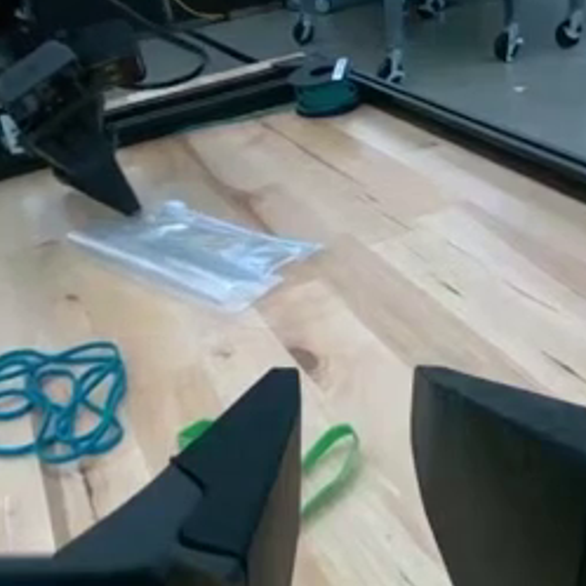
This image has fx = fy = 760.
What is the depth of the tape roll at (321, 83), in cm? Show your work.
Physical size ≈ 5.2 cm
Edges: (298, 94), (352, 80)
Apparent size = √((352 − 298)² + (94 − 80)²) = 56 px
Distance = focal length × physical size / apparent size = 760 × 5.2 / 56 = 70.6 cm
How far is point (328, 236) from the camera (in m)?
0.499
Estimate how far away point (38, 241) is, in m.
0.560
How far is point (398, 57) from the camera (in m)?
3.235
